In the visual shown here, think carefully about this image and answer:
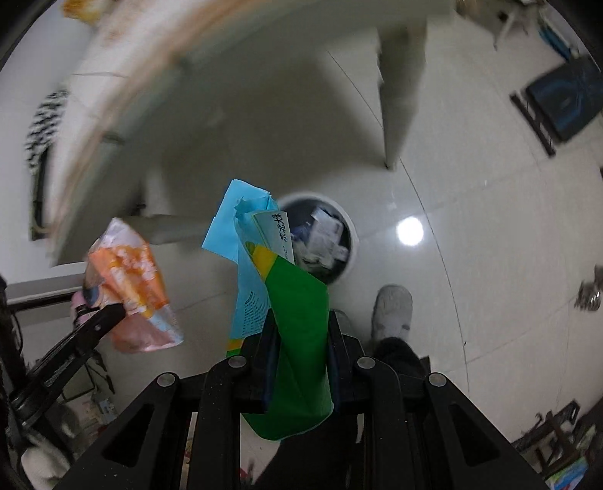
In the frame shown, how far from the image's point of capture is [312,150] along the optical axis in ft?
2.210

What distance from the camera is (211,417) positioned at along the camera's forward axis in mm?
50

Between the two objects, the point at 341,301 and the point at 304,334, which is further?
the point at 341,301

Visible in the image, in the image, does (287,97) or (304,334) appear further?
(287,97)

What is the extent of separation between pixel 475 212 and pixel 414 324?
0.391 metres

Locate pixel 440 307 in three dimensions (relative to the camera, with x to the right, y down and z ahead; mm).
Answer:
(420, 184, 606)

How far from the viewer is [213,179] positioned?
78.5cm

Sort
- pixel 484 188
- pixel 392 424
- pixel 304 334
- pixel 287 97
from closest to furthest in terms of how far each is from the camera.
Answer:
1. pixel 392 424
2. pixel 304 334
3. pixel 484 188
4. pixel 287 97

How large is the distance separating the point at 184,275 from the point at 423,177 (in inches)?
35.43

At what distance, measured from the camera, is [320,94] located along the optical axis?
2.167 feet

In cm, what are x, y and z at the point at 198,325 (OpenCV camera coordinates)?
(-40.6, 31.3, 83.0)

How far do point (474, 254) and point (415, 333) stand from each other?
30.3cm

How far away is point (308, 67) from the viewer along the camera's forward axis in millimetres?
669

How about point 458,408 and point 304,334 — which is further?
point 304,334

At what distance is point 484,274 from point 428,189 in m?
0.315

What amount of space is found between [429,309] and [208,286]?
29.54 inches

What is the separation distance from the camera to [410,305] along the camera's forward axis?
0.614 m

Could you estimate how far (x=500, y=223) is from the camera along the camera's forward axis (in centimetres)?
53.7

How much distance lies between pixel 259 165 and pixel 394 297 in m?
0.580

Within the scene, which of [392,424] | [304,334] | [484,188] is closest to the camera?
[392,424]

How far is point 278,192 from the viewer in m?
0.708

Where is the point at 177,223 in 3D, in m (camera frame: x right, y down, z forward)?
(-0.301, -0.056, 0.516)

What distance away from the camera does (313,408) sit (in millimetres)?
89
